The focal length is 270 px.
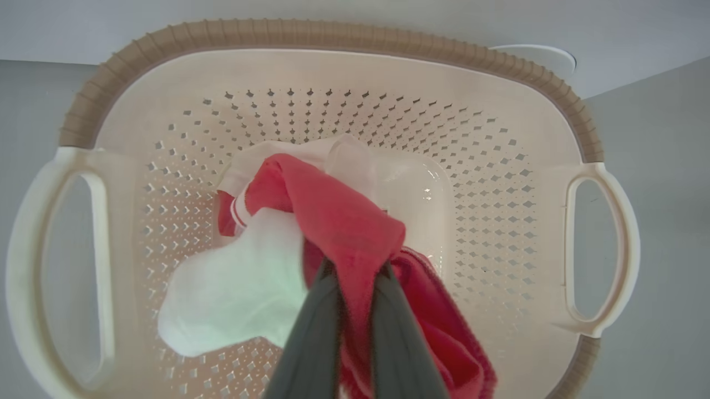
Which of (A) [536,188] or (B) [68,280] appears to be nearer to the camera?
(A) [536,188]

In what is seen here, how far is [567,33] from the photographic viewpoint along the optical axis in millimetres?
142

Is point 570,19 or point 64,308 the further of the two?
point 64,308

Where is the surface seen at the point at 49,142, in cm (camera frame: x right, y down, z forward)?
(-26.9, -4.6, 22.7)

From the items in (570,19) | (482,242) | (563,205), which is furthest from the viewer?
(482,242)

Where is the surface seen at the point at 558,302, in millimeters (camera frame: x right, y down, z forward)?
(132, 71, 171)

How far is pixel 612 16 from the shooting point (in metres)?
0.125

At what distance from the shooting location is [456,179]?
23.8 centimetres

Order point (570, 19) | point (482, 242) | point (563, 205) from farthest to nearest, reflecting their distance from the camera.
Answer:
1. point (482, 242)
2. point (563, 205)
3. point (570, 19)

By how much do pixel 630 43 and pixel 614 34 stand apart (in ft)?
0.058

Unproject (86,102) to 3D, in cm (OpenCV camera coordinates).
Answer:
(-12.5, -4.3, 12.2)

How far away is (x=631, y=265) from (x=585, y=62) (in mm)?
130

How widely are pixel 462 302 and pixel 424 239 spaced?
69 millimetres

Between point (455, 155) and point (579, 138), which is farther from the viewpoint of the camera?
point (455, 155)

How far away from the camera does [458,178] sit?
0.776ft

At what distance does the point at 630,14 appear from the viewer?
0.121m

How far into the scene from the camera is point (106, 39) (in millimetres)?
157

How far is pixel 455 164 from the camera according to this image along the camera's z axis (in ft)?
0.759

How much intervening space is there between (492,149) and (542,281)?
0.097 metres

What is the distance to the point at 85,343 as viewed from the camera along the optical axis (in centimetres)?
23.6

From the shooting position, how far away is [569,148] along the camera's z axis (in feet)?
0.514

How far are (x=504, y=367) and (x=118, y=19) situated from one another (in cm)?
32.1
